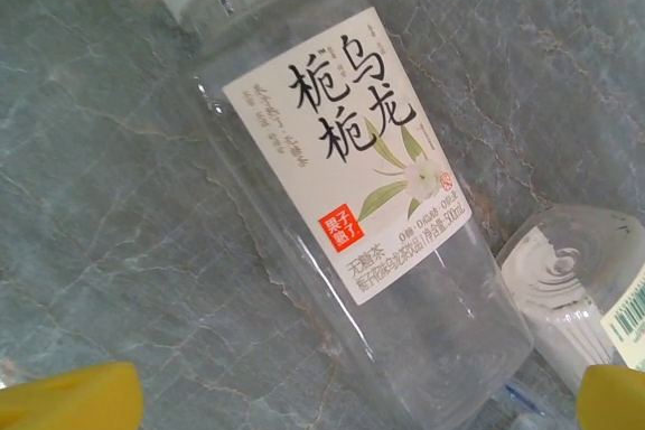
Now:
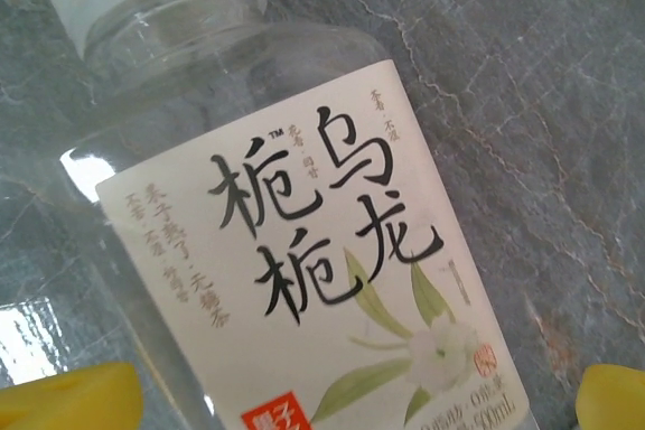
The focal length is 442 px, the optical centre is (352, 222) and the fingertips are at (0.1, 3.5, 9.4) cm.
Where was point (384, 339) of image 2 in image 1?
[392, 170]
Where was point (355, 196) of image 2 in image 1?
[366, 87]
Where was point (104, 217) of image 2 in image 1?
[231, 106]
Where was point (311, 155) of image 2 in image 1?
[341, 63]
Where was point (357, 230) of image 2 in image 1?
[370, 106]
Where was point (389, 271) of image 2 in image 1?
[389, 130]
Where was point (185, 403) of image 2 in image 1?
[282, 219]
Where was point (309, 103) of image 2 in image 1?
[336, 33]
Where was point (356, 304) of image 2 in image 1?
[374, 149]
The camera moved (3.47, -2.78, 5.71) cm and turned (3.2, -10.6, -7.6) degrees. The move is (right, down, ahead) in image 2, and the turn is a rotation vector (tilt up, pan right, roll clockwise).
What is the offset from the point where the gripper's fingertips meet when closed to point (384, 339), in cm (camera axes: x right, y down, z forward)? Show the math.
Match in image 1: (392, 170)
Lens distortion: small
Without the rotation = (392, 170) rotated by (-3.2, 10.6, 7.6) degrees = (481, 205)
Disparity in y = 205 - 339 = -134 px
Pixels from centre = 205 - 222 = -17 px
Depth = (focal length * move down - pixels from centre * move ahead) / disparity = (442 * (-2.78) - (-17) * 5.71) / (-134) = (-1228.76 - (-97.07)) / (-134) = -1131.69 / (-134) = 8.4 cm
Right of the camera = (x - centre x) * depth / focal length = (384 - 352) * 8.4 / 442 = 0.6 cm
Down from the camera = (y - centre y) * depth / focal length = (339 - 222) * 8.4 / 442 = 2.2 cm
Offset = (right, down, depth) - fingertips = (0.6, 2.2, 8.4) - (0.1, 3.5, 9.4) = (0.5, -1.3, -1.0) cm
Would the fingertips close on that exact spot? maybe
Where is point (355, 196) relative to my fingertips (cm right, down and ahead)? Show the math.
Match in image 1: (366, 87)
Lens distortion: small
Without the rotation = (366, 87) rotated by (-3.2, 10.6, 7.6) degrees = (465, 119)
Disparity in x = 465 - 355 = 110 px
Pixels from centre = 465 - 352 = 113 px
Depth = (focal length * move right - pixels from centre * move ahead) / disparity = (442 * 3.47 - 113 * 5.71) / 110 = (1533.74 - 645.23) / 110 = 888.51 / 110 = 8.1 cm
Right of the camera = (x - centre x) * depth / focal length = (355 - 352) * 8.1 / 442 = 0.1 cm
Down from the camera = (y - centre y) * depth / focal length = (196 - 222) * 8.1 / 442 = -0.5 cm
Offset = (right, down, depth) - fingertips = (0.1, -0.5, 8.1) - (0.1, 3.5, 9.4) = (0.0, -4.0, -1.3) cm
Would the fingertips close on that exact spot? no
